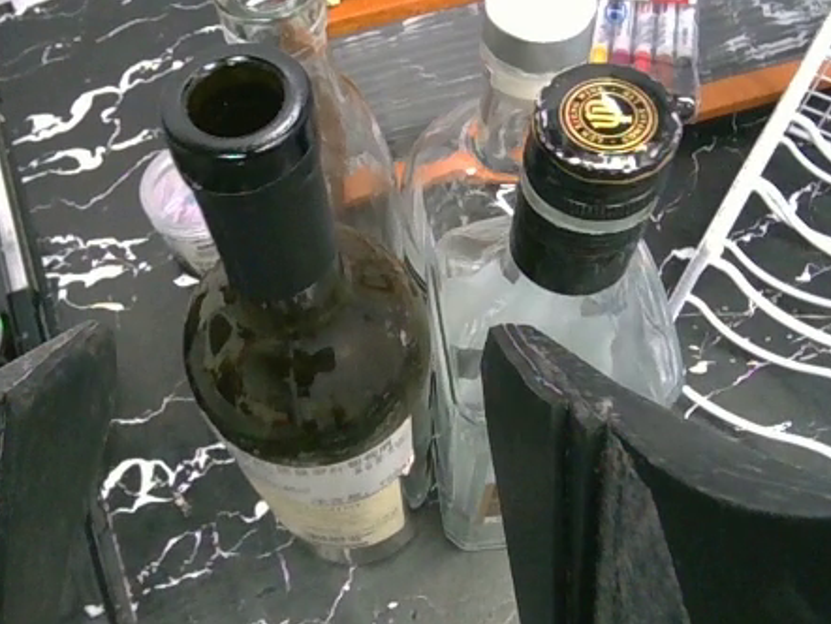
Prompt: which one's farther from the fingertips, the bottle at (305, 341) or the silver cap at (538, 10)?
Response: silver cap

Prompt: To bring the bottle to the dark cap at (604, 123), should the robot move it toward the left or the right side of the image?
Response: right

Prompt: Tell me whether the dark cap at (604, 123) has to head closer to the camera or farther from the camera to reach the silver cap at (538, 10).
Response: farther

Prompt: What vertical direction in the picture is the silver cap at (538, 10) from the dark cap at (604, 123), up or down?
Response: up

